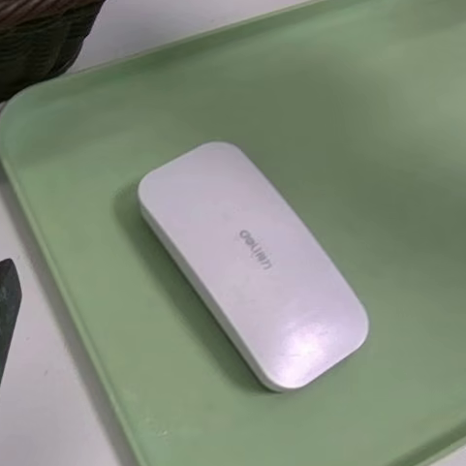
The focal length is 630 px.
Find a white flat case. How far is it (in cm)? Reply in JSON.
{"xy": [251, 262], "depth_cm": 29.4}
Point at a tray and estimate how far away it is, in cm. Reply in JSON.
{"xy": [454, 193], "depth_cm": 36.0}
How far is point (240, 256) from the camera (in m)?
0.294
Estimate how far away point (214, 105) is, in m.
0.363
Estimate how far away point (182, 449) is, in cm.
29.1
